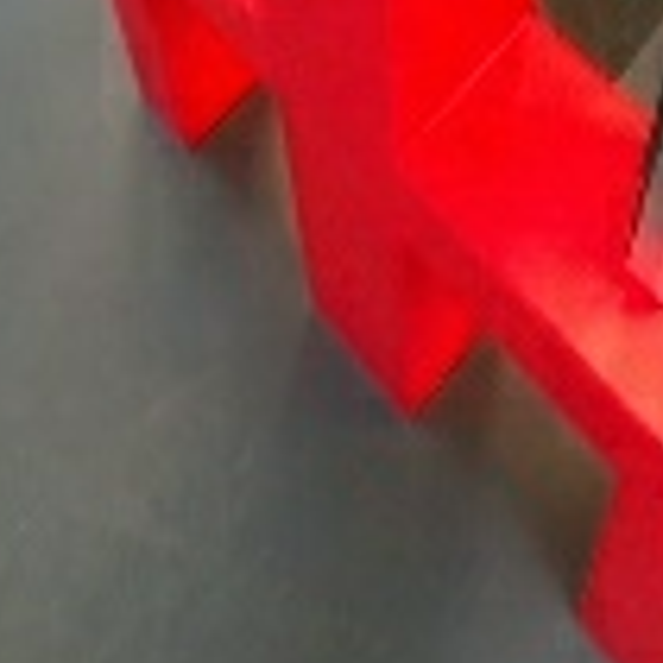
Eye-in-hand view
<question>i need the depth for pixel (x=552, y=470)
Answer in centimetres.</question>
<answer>Roughly 19 cm.</answer>
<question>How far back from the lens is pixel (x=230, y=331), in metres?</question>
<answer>About 0.21 m from the camera.</answer>
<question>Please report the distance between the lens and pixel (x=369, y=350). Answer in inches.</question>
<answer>Depth: 8 in.</answer>
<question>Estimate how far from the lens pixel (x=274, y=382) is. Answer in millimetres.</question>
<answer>206 mm or so.</answer>
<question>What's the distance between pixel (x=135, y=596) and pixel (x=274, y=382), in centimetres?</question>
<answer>Around 4 cm, point to point.</answer>
